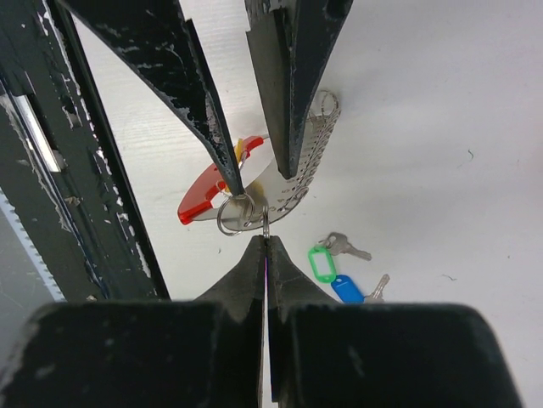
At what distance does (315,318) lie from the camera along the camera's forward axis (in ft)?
0.106

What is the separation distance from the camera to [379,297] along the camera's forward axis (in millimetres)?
361

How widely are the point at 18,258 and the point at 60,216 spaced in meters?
0.089

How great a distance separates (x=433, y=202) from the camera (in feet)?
0.993

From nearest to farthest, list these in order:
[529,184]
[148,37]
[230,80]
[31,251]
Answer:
[148,37] < [230,80] < [529,184] < [31,251]

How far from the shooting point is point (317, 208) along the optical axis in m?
0.312

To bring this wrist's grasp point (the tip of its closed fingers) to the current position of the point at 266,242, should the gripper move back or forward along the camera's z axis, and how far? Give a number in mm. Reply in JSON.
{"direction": "back", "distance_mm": 18}

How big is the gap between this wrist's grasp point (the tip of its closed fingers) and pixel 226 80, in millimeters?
164

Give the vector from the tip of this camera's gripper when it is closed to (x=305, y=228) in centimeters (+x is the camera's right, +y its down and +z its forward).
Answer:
(3.5, 0.6, 17.4)

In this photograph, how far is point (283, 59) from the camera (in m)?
0.093

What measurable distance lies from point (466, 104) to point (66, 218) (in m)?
0.376

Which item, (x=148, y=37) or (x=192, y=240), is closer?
(x=148, y=37)

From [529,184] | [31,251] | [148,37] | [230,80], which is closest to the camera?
[148,37]

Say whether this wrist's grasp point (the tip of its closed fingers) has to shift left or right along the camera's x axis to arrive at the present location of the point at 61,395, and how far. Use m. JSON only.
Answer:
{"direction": "left", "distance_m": 0.016}

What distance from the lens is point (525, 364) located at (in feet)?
1.317

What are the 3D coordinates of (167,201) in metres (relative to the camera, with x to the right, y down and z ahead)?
(-0.100, -0.004, 0.318)

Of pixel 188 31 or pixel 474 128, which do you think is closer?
pixel 188 31

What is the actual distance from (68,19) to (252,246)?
245mm

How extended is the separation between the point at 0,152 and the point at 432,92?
1.231 ft

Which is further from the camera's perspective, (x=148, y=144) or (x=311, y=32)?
(x=148, y=144)

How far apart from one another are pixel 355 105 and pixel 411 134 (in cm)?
5.4

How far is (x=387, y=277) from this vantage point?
1.141 ft

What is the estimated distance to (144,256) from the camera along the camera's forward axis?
35.1 cm

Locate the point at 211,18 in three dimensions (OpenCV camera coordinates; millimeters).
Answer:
(-44, -136, 240)

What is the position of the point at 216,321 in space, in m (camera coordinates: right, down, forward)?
(-0.006, 0.012, 0.034)

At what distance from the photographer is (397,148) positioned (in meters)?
0.280

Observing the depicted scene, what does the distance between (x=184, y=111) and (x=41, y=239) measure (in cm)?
33.4
